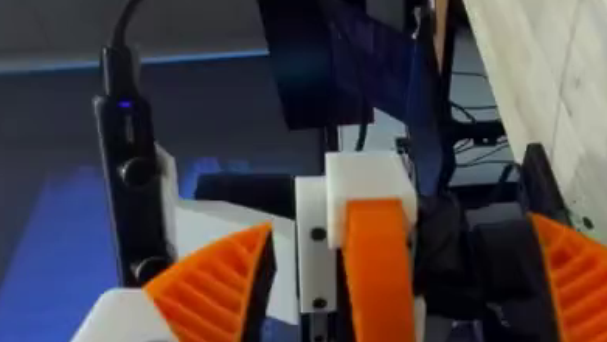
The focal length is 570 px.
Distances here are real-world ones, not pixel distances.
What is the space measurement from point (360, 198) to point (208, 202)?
0.16 metres

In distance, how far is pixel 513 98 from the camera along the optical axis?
1.811ft

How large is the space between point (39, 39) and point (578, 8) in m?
3.67

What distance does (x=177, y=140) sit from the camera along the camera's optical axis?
10.929ft

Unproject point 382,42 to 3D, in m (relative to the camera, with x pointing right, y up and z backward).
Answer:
(0.153, 0.245, -1.091)

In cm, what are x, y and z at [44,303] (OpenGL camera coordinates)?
(-116.1, -60.7, -273.1)

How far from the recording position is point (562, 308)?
0.493 feet

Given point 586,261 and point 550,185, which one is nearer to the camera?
point 586,261

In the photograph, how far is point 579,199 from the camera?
39.3 centimetres

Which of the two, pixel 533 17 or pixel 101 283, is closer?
pixel 533 17

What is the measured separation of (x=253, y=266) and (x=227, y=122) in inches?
128.16

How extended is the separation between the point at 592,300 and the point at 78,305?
9.341 feet

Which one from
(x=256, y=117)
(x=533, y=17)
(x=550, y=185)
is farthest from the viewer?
(x=256, y=117)

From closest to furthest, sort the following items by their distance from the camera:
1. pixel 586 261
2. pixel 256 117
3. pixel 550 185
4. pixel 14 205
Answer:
1. pixel 586 261
2. pixel 550 185
3. pixel 14 205
4. pixel 256 117

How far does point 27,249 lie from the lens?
2.90 meters

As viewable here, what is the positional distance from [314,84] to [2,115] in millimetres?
2174

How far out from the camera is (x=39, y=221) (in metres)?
2.97

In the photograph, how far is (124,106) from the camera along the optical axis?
1.082 feet

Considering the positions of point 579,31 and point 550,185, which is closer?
point 579,31

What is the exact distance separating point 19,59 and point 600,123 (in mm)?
3780

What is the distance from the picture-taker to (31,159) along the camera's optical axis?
319.1 centimetres

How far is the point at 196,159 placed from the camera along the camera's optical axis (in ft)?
10.63

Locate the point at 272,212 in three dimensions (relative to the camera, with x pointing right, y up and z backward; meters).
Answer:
(-0.018, -0.026, -0.357)
